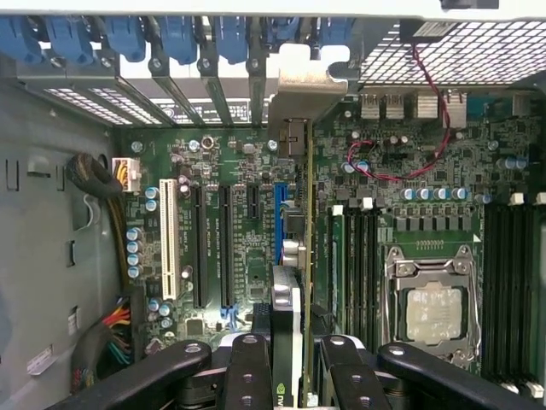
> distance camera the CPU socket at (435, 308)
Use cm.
Roughly 25.6 cm.
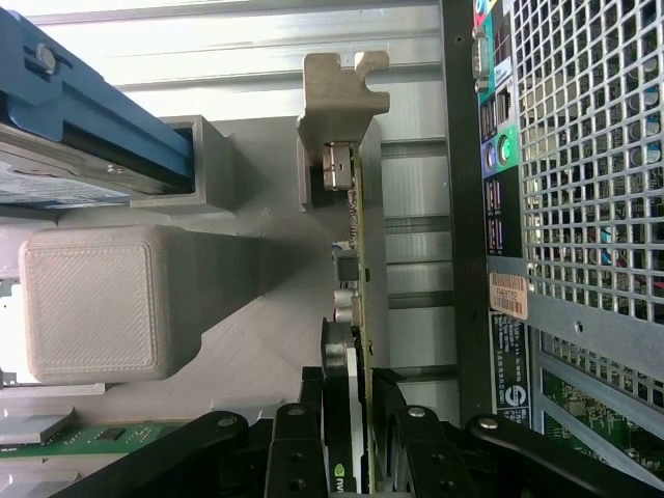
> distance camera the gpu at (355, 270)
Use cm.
Roughly 14.5 cm.
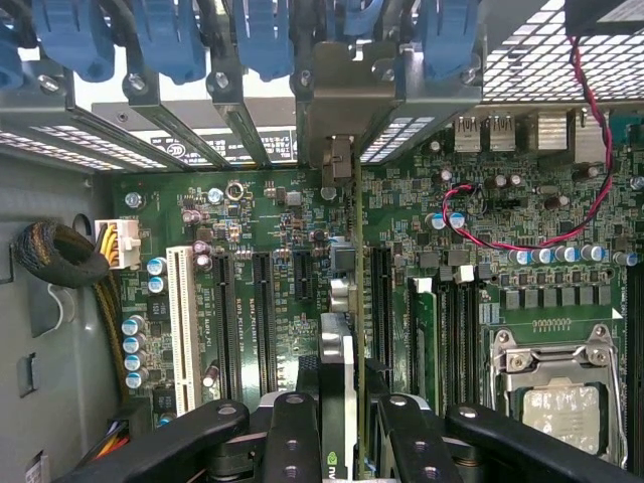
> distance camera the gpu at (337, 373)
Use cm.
Roughly 13.1 cm.
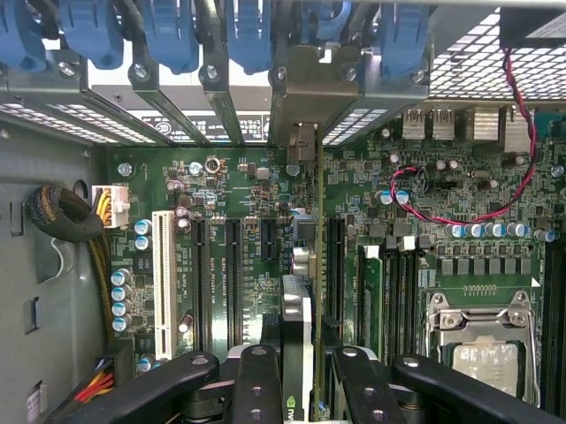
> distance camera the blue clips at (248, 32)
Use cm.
Roughly 8.8 cm.
